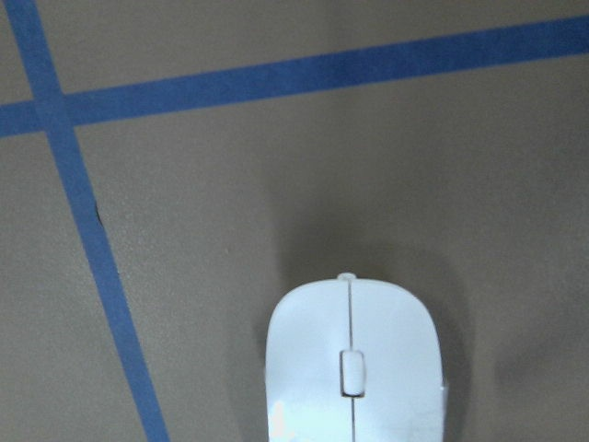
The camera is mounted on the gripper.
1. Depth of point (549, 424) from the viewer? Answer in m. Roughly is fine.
0.17
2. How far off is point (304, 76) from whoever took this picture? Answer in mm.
131
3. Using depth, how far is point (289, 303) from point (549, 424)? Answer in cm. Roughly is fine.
12
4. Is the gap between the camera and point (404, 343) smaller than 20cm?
Yes.
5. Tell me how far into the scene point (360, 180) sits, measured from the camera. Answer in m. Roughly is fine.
0.14
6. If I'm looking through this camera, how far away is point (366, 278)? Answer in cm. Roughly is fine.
15
